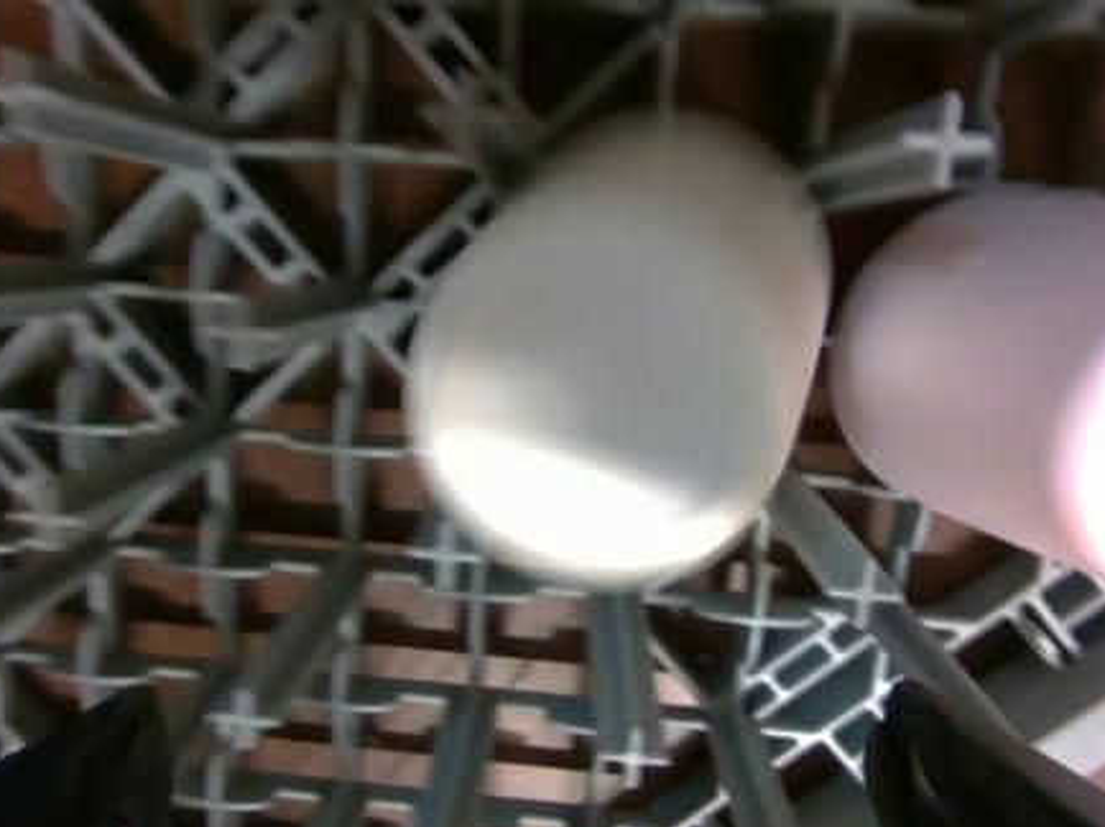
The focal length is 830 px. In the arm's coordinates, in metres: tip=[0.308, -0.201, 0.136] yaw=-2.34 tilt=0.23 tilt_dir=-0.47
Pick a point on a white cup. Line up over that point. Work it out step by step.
White cup: pixel (621, 333)
Spot straight below the gripper: (544, 479)
Offset right in the image ≈ 0.013 m
Offset up in the image ≈ 0.047 m
Image right, in the arm's axes = (cos(yaw), sin(yaw)) = (cos(-2.34), sin(-2.34)) = (-0.696, -0.718)
Image up, in the arm's axes = (-sin(yaw), cos(yaw)) = (0.718, -0.696)
Move = offset right × image right + offset up × image up = 0.013 × (-0.696, -0.718) + 0.047 × (0.718, -0.696) = (0.025, -0.042) m
New position = tip + move = (0.308, -0.201) + (0.025, -0.042) = (0.333, -0.243) m
Length of the move = √(0.025² + (-0.042)²) = 0.049 m
Lined up before the move (within 0.02 m)? 0.049 ≥ 0.02, so no
